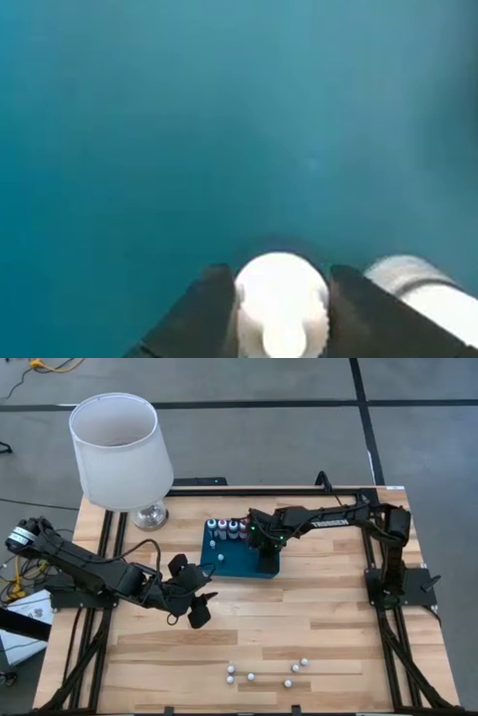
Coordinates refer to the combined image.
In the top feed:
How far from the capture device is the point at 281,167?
5.19 inches

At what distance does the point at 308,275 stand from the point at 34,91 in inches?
2.79

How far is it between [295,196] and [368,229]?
17 millimetres

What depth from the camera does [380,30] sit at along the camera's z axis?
130 millimetres

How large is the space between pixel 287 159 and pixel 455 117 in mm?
36

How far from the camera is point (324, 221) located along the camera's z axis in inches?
5.24

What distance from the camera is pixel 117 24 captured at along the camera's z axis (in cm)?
12.9

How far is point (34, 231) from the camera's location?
132 mm

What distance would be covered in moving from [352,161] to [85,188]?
0.185 ft

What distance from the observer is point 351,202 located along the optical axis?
13.3 centimetres

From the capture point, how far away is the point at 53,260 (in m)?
0.133

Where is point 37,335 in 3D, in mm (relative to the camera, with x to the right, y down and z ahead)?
(-44, 34, 134)

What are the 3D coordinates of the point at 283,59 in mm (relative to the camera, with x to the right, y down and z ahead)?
(9, -25, 130)

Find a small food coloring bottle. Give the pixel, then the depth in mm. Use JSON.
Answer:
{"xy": [277, 316], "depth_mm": 91}

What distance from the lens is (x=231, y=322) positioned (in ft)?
0.272
